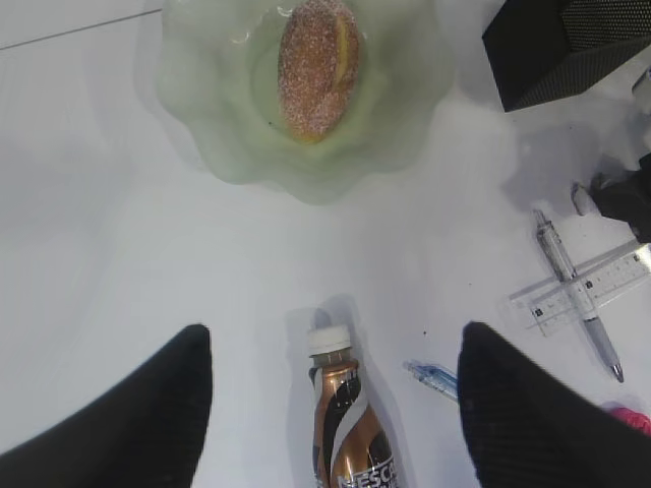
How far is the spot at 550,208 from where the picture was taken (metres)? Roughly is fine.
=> It's roughly 0.42 metres from the lens.
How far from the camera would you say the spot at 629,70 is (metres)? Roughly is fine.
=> 0.44 metres, roughly.
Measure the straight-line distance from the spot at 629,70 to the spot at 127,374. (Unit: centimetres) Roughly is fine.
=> Best guess: 49 centimetres.
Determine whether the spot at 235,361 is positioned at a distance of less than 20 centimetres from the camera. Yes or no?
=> no
